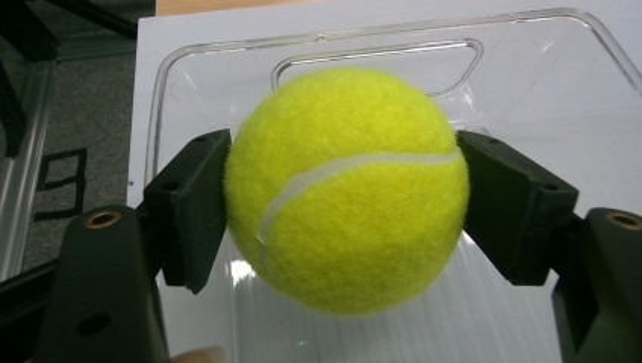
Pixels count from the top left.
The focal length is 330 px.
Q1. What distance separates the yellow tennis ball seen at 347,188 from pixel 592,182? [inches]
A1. About 6.9 inches.

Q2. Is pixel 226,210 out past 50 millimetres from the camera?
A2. Yes.

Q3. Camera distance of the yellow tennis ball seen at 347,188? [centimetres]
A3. About 7.5 centimetres.

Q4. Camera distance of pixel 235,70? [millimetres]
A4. About 125 millimetres.

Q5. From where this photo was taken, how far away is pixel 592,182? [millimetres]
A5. About 178 millimetres.

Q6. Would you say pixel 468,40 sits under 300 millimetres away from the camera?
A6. Yes.

